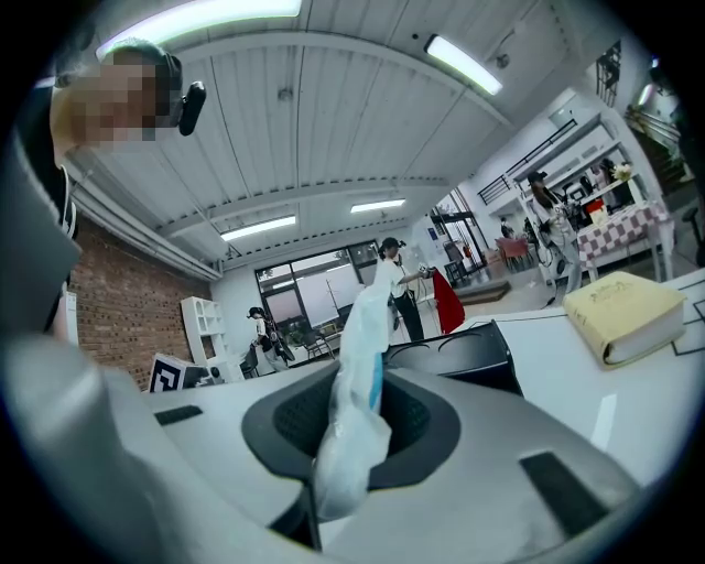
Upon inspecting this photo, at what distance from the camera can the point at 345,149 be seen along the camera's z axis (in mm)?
1942

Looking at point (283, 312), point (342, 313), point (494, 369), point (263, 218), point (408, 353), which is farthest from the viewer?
point (283, 312)

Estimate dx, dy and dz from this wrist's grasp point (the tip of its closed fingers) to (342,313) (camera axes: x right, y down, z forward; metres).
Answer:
(-0.197, 0.684, 3.311)

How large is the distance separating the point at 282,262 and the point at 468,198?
21.368 ft

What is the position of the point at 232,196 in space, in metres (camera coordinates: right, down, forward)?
(-1.702, -1.168, 1.950)

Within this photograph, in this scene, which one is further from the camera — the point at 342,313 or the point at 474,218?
the point at 474,218

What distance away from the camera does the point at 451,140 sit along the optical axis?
2.13 meters

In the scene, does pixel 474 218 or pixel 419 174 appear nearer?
pixel 419 174

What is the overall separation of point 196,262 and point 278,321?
2.31 metres

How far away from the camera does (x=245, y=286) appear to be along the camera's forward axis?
3733 millimetres

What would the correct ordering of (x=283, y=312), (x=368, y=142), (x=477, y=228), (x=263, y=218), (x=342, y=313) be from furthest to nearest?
(x=477, y=228), (x=283, y=312), (x=342, y=313), (x=263, y=218), (x=368, y=142)

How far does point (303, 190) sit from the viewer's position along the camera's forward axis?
235.4 cm

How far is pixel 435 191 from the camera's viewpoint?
12.220 feet

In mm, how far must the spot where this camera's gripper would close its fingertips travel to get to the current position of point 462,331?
297

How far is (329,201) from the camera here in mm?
3001

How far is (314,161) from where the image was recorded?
1.98 metres

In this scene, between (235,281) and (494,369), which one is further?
(235,281)

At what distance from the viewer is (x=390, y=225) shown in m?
4.92

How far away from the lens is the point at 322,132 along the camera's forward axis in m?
1.59

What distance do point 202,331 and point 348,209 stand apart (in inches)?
147.28

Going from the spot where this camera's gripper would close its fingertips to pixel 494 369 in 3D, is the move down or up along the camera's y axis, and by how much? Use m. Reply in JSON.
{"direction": "down", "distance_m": 0.063}

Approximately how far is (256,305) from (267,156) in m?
3.27

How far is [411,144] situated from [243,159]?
7.870 ft

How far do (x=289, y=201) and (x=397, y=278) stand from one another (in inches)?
75.65

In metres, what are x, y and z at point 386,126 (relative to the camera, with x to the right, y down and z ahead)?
(0.448, -1.990, 1.708)

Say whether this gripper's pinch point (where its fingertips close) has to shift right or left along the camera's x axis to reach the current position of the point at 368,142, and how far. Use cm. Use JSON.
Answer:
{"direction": "right", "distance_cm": 23.7}

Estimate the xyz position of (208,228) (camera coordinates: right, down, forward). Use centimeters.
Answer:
(-244.3, -84.6, 226.7)
